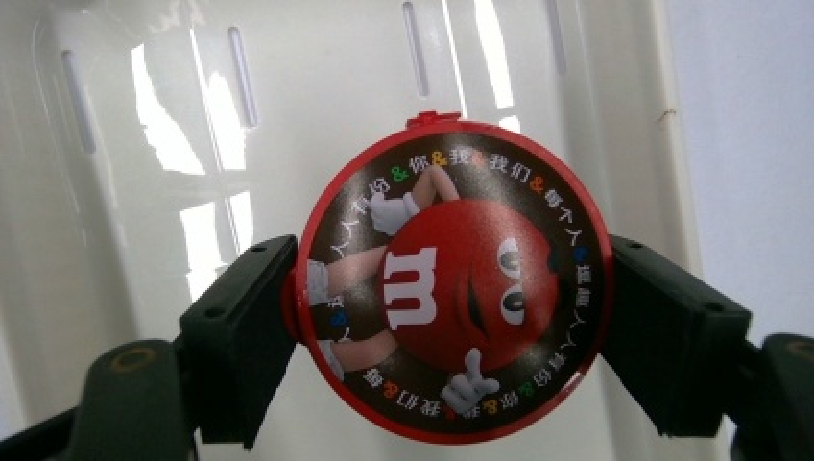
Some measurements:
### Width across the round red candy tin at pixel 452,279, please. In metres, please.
0.060m.

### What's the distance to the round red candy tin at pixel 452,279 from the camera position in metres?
0.077m.

